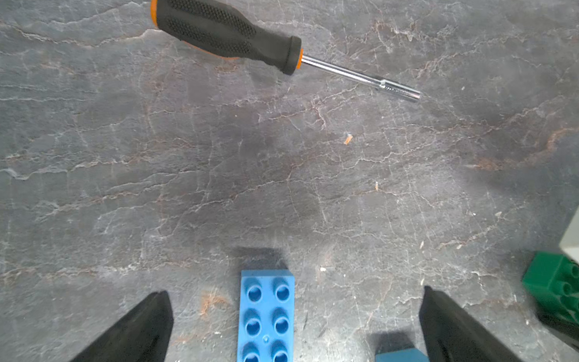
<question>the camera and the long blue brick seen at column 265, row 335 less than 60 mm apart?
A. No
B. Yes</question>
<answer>A. No</answer>
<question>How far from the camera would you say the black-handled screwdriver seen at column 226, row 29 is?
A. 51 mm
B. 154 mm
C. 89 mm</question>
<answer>B. 154 mm</answer>
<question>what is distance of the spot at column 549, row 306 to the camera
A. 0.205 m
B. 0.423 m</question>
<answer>A. 0.205 m</answer>
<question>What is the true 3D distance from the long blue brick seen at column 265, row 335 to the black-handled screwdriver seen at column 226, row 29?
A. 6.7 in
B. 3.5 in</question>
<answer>A. 6.7 in</answer>
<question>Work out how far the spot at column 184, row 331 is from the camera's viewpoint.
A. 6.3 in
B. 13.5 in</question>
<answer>A. 6.3 in</answer>
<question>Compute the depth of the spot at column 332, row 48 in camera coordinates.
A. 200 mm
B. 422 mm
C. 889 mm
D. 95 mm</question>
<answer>A. 200 mm</answer>
